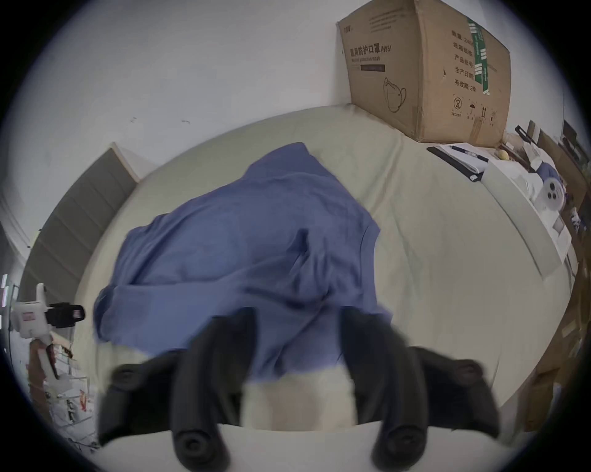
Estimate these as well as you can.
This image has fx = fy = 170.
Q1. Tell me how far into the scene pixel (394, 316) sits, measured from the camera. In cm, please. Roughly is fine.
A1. 16 cm

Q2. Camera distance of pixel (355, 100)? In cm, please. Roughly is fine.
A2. 69 cm

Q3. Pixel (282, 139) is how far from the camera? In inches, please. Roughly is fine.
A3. 20 in

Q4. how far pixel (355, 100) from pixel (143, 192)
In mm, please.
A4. 1170 mm

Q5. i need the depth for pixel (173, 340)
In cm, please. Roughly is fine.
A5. 19 cm

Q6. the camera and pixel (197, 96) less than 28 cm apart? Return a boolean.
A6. false

